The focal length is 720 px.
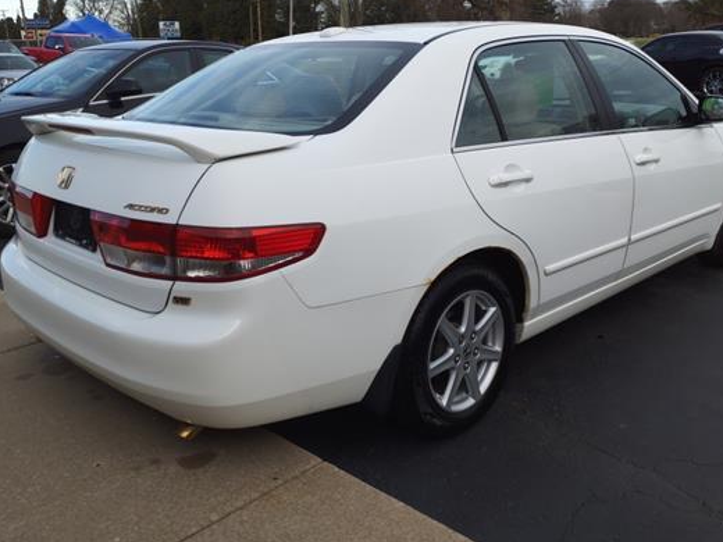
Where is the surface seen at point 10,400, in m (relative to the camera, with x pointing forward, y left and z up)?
(3.20, 1.56, -0.58)

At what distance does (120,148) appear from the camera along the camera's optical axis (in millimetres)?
2476

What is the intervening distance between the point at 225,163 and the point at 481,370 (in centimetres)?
141

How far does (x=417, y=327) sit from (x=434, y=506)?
603 mm

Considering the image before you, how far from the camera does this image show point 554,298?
126 inches

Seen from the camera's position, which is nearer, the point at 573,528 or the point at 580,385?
the point at 573,528

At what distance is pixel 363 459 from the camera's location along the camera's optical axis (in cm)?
272

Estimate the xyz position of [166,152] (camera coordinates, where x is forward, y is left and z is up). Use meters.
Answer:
(2.32, 0.63, 0.39)

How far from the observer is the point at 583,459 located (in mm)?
2697

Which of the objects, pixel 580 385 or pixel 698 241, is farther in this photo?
pixel 698 241

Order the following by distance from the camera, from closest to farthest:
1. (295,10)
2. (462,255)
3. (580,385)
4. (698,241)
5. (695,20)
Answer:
(462,255) → (580,385) → (698,241) → (695,20) → (295,10)

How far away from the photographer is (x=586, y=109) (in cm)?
337

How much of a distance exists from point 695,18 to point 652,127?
128ft

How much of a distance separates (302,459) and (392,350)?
565 millimetres

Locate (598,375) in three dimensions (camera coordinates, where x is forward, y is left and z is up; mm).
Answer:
(3378, -1100, -486)

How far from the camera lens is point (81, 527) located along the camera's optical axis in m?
2.33

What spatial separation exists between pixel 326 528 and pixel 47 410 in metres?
1.48

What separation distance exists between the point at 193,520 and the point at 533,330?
5.38 ft

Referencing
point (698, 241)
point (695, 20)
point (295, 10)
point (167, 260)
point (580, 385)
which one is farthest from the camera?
point (295, 10)

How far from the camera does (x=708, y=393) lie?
3.19m

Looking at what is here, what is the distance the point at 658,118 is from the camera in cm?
384

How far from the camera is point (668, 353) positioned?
3.61 meters

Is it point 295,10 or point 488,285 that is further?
point 295,10
